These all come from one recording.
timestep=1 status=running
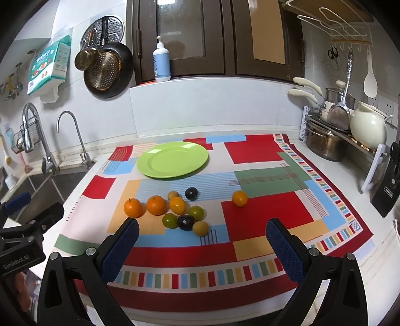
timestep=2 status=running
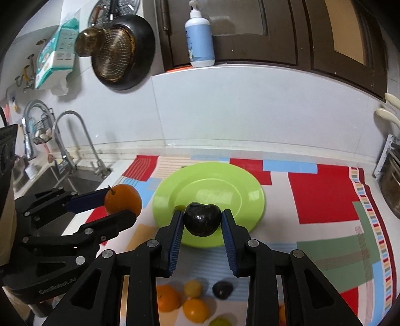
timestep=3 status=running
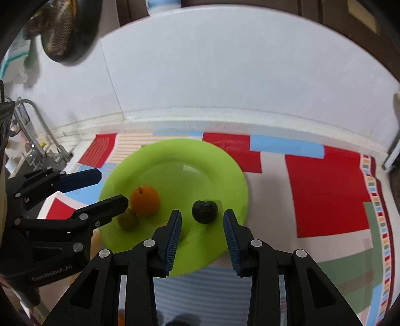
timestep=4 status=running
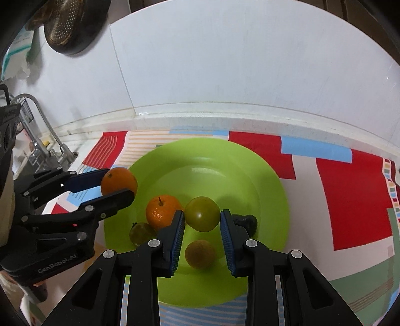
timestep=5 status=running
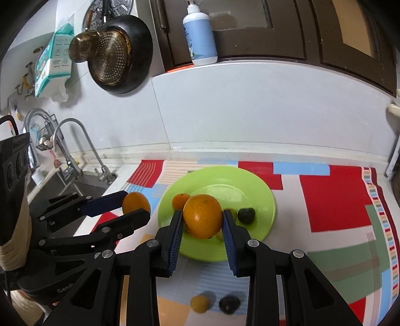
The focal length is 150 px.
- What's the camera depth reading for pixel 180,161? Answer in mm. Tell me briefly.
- Pixel 180,161 sits about 412 millimetres away.
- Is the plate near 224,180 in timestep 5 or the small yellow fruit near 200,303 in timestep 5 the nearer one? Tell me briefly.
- That's the small yellow fruit.
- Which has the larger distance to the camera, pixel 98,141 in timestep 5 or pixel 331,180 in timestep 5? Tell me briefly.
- Looks like pixel 98,141 in timestep 5.
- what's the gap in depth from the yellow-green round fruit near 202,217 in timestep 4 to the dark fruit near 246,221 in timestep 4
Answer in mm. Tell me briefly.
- Roughly 22 millimetres farther from the camera.
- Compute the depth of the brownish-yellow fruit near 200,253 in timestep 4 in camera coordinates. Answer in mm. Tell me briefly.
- Around 120 millimetres.
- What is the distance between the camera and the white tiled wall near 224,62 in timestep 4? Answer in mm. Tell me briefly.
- Approximately 176 millimetres.
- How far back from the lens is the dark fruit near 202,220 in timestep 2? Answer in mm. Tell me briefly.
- That's 109 millimetres.
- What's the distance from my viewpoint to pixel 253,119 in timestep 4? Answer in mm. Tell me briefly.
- Around 221 millimetres.
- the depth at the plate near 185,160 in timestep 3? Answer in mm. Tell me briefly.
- That's 249 millimetres.
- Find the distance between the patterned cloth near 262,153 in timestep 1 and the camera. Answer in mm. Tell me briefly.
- The depth is 497 millimetres.
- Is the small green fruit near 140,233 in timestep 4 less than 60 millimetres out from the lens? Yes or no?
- no
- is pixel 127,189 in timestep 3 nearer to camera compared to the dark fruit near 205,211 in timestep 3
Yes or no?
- no
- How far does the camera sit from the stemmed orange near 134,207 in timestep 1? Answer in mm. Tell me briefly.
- The camera is 275 millimetres from the stemmed orange near 134,207 in timestep 1.
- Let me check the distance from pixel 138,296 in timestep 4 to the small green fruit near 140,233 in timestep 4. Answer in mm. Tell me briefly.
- About 104 millimetres.
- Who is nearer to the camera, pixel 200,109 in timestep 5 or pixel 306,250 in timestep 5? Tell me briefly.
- Pixel 306,250 in timestep 5 is nearer the lens.
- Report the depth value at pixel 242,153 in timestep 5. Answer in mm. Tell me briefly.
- Pixel 242,153 in timestep 5 sits about 357 millimetres away.
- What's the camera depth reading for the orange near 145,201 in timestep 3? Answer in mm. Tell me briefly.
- About 174 millimetres from the camera.
